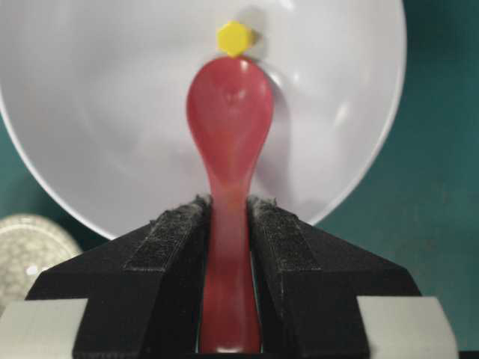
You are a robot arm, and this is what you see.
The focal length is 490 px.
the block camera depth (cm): 22
